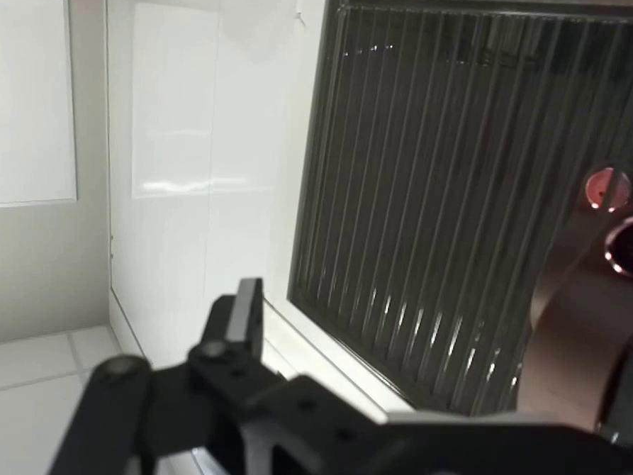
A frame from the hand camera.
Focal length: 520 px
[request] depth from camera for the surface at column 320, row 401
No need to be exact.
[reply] 4 inches
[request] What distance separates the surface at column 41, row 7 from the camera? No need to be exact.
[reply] 83 inches
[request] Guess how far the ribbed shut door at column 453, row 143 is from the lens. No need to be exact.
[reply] 10 inches
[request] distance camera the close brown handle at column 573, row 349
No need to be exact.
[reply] 6 inches
